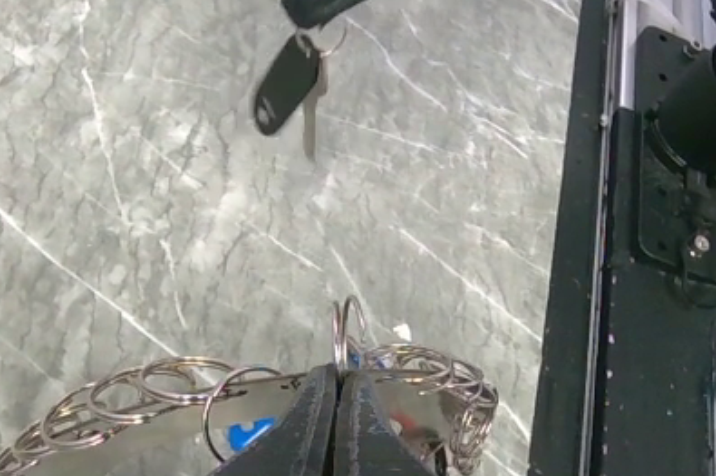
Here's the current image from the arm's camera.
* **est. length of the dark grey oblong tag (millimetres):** 39
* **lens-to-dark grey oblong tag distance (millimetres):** 265
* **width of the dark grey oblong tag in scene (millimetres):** 17
